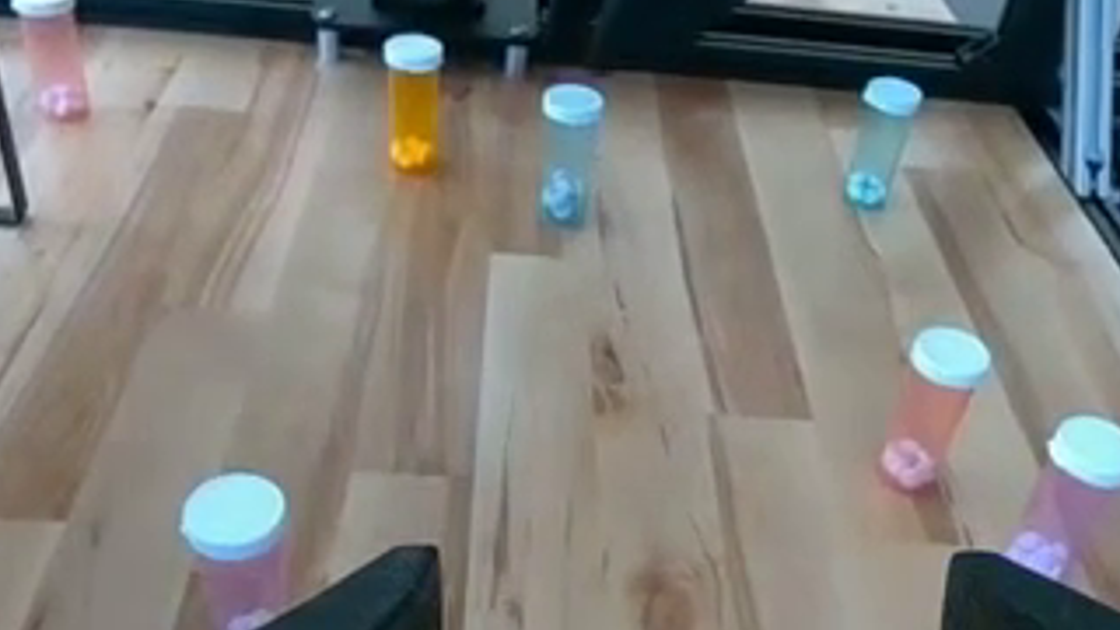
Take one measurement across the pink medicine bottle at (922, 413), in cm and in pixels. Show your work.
Real size ≈ 6.7 cm
Endpoints: (889, 484), (964, 329)
Size in the image = √((964 − 889)² + (484 − 329)²) = 172 px
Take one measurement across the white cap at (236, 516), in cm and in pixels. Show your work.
Real size ≈ 2.7 cm
Endpoints: (183, 516), (285, 516)
Size in the image = 285 − 183 = 102 px
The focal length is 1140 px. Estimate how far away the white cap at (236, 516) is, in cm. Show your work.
Depth = focal length × real size / size in the image = 1140 × 2.7 / 102 = 30.2 cm
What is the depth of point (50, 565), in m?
0.365
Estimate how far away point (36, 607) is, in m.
0.352
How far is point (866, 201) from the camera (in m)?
0.593
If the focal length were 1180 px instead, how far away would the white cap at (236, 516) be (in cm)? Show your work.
Depth = focal length × real size / size in the image = 1180 × 2.7 / 102 = 31.2 cm
